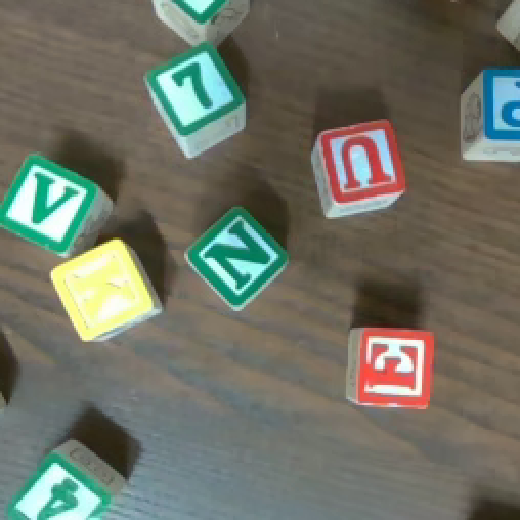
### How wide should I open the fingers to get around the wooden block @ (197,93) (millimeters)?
around 31 mm

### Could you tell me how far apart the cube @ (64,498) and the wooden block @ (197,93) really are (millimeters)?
around 162 mm

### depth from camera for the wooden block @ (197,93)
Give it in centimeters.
around 25.8 cm

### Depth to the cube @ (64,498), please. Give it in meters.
around 0.246 m

